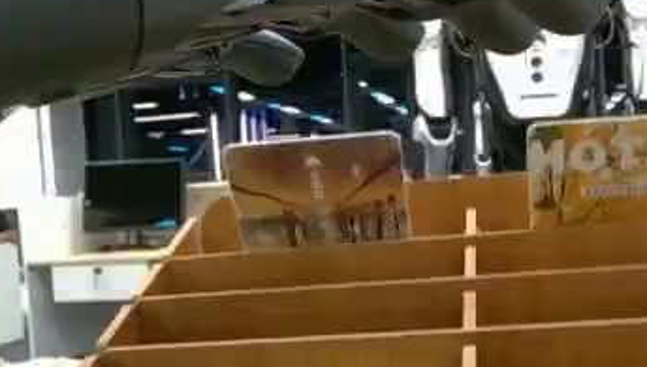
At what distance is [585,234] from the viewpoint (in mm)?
232

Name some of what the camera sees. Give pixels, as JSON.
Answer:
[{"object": "box", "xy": [474, 341]}]

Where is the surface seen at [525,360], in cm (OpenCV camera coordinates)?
(4.9, 4.3, 19.2)

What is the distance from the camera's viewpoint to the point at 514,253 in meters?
0.235

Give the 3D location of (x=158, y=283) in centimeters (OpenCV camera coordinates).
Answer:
(-4.9, 3.0, 24.7)

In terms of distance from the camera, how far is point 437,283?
21.6 centimetres

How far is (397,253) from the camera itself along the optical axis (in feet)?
0.791

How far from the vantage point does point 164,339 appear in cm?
23.3

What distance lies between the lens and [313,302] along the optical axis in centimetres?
22.4

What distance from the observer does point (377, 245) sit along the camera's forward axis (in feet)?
0.795

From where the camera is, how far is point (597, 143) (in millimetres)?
227
